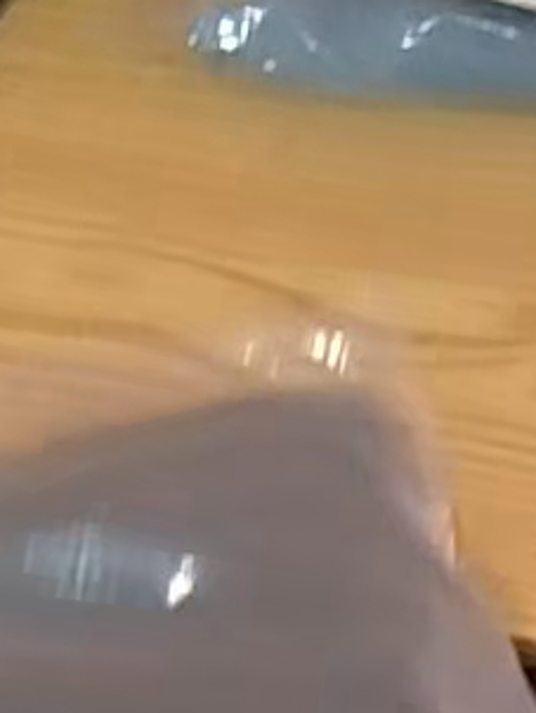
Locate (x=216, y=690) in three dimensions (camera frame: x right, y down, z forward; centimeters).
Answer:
(-1.2, 8.2, 36.8)

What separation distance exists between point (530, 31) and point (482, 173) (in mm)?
62

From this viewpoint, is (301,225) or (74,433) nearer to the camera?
(74,433)

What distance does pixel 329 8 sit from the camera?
58.4 cm

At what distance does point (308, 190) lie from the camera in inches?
22.20

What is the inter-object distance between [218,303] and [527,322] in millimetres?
116

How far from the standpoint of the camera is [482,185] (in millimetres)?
556

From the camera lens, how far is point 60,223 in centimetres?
56.2

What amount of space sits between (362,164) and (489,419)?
0.124 metres

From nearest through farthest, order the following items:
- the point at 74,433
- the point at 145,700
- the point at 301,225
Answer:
the point at 145,700 < the point at 74,433 < the point at 301,225

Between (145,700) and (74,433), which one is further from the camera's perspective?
(74,433)

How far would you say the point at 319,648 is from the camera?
1.228 ft

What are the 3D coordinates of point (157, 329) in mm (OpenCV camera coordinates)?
(-41, -10, 532)

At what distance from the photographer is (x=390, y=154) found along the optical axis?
0.568 m

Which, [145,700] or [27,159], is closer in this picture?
[145,700]

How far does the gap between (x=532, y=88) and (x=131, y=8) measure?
0.621 feet

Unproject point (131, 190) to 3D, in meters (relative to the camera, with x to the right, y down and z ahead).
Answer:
(-0.054, -0.066, 0.570)

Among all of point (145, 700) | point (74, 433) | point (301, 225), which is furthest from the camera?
point (301, 225)

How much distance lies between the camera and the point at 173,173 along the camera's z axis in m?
0.573

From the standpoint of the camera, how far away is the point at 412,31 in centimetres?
57.5

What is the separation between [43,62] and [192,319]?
0.153 m

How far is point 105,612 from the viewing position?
1.294ft

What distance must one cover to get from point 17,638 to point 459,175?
265 millimetres
